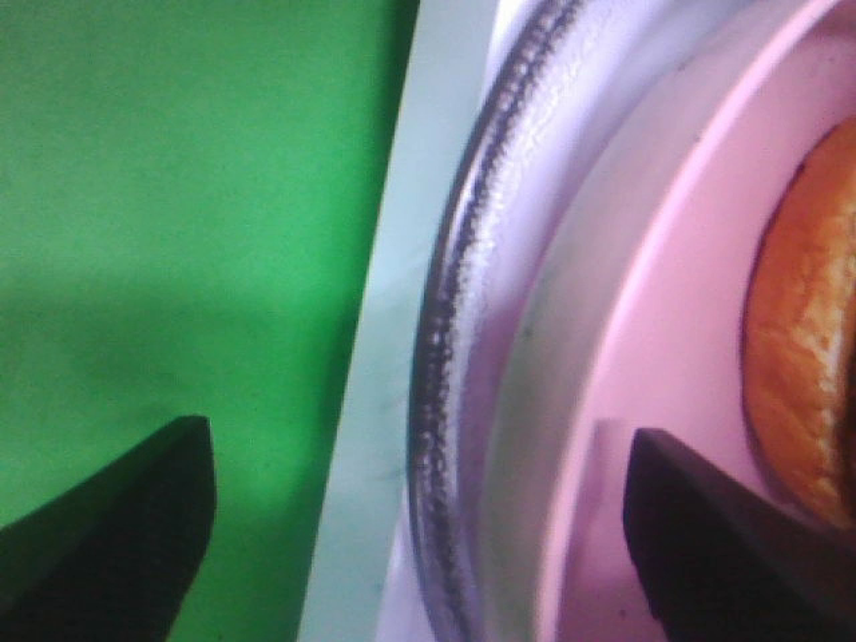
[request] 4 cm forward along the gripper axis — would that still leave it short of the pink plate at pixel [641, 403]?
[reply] nope
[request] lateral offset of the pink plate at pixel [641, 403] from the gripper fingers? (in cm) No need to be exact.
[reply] right: 5 cm
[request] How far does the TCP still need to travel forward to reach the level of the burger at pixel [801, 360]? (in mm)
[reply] 23 mm
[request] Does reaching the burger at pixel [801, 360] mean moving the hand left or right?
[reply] right
